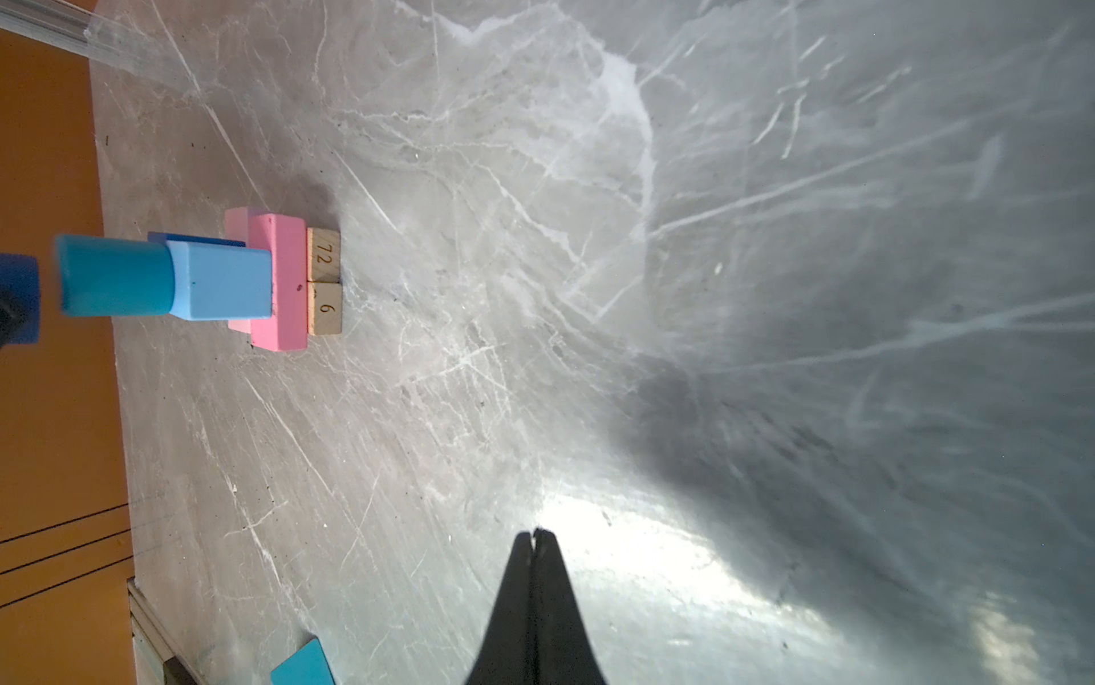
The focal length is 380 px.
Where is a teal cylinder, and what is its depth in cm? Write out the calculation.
Pixel: (116, 274)
Edges: (114, 239), (114, 315)
Apparent size = 315 - 239 = 76 px
Physical size ≈ 2.8 cm
Distance from the camera = focal length × physical size / apparent size = 380 × 2.8 / 76 = 14.0 cm
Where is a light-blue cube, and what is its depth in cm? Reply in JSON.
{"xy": [222, 274], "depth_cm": 16.3}
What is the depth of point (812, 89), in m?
0.09
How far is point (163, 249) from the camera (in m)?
0.16
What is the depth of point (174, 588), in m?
0.42
